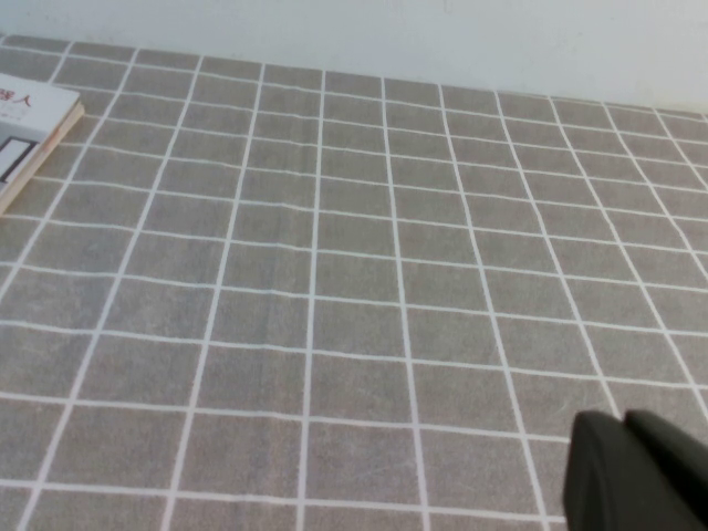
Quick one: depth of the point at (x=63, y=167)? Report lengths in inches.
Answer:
15.5 in.
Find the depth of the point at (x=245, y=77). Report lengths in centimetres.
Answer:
51.7 cm.
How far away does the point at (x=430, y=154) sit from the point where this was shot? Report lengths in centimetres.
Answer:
47.5 cm.
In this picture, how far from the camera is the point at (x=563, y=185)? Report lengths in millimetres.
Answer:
472 mm.
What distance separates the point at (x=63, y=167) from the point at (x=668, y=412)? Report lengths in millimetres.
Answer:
352 mm.
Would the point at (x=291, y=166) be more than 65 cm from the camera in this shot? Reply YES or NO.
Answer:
NO.
